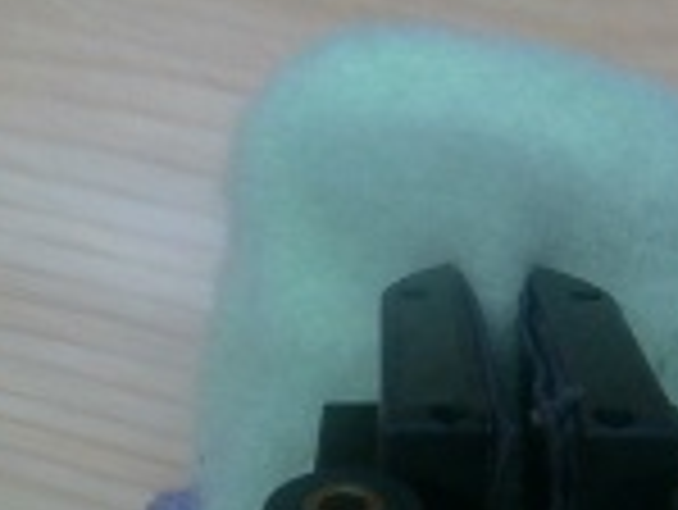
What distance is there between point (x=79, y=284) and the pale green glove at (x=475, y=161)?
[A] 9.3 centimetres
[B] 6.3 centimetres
A
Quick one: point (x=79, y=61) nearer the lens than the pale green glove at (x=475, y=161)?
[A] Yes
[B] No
B
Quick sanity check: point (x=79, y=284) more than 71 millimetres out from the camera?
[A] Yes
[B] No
A
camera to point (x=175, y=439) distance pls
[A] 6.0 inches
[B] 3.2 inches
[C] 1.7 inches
A
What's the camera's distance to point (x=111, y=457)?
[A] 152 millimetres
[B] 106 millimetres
A
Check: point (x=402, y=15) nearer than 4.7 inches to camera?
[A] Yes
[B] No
B
